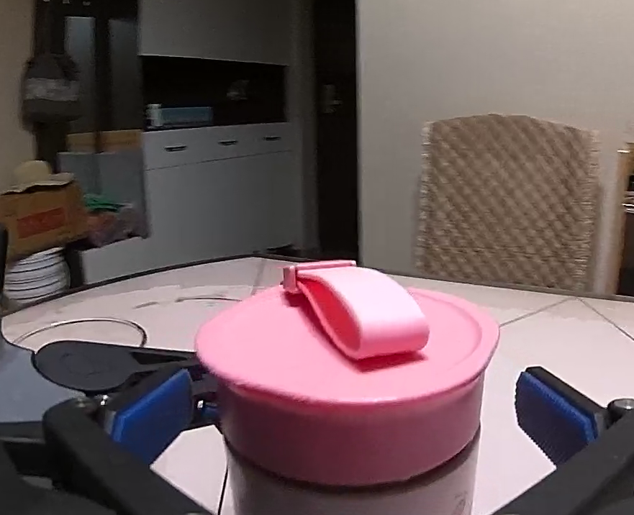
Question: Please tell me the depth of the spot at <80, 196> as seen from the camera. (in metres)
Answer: 2.080 m

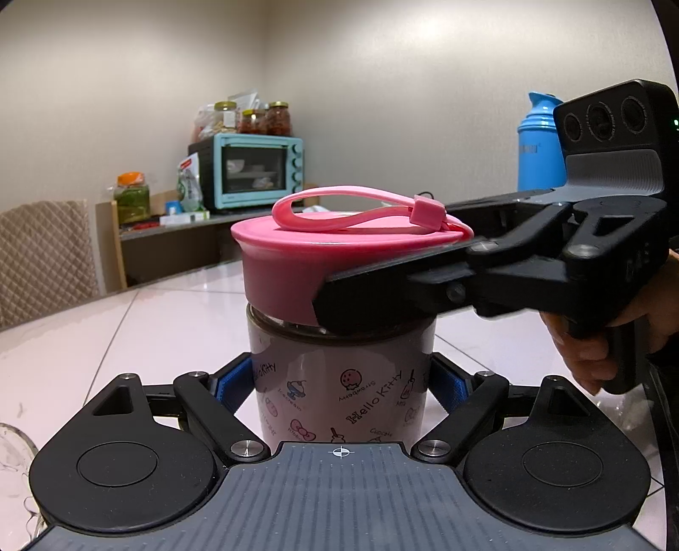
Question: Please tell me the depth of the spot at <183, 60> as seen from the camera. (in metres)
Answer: 1.030 m

